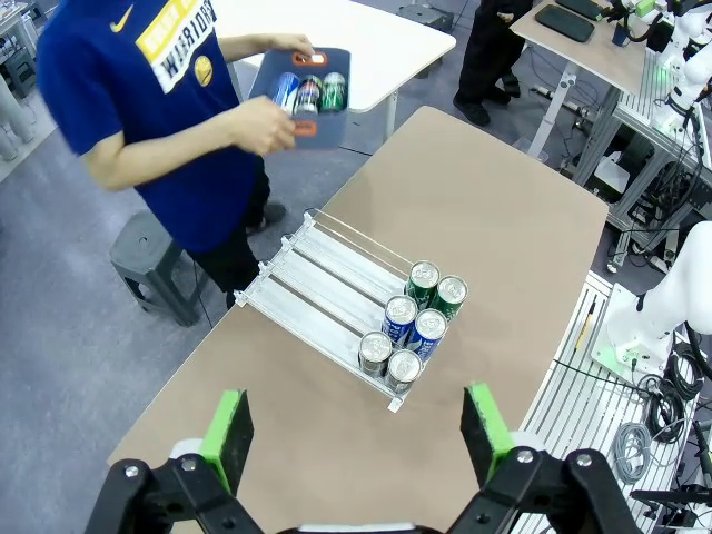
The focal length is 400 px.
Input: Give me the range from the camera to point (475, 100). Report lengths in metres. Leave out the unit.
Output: 2.2
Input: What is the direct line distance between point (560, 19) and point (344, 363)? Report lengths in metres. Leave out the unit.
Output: 1.8
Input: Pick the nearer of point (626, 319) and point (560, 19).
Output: point (626, 319)
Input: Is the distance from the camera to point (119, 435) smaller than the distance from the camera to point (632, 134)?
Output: Yes
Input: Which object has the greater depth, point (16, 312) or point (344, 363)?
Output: point (16, 312)
